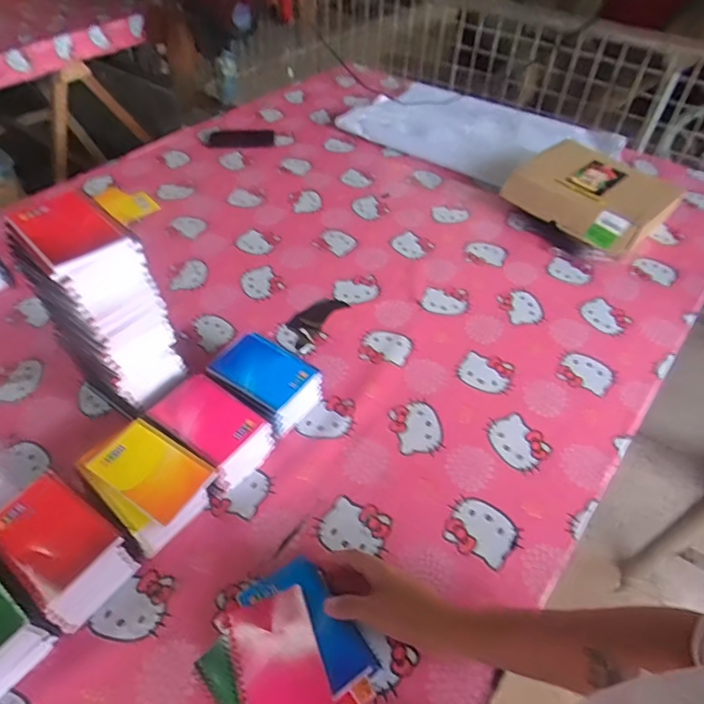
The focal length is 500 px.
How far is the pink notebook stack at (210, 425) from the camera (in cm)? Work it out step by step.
Edges: (176, 387), (257, 469)
Real size: about 15.1 cm
Apparent size = sqrt((257 - 176)^2 + (469 - 387)^2) = 115 px
Depth = focal length * real size / apparent size = 500 * 15.1 / 115 = 65.7 cm
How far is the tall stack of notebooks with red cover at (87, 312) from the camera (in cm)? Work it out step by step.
Edges: (42, 199), (161, 397)
Real size: about 29.7 cm
Apparent size = sqrt((161 - 42)^2 + (397 - 199)^2) = 231 px
Depth = focal length * real size / apparent size = 500 * 29.7 / 231 = 64.3 cm
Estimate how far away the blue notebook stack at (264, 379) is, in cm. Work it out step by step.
Edges: (232, 345), (308, 413)
Real size: about 14.4 cm
Apparent size = sqrt((308 - 232)^2 + (413 - 345)^2) = 102 px
Depth = focal length * real size / apparent size = 500 * 14.4 / 102 = 70.6 cm
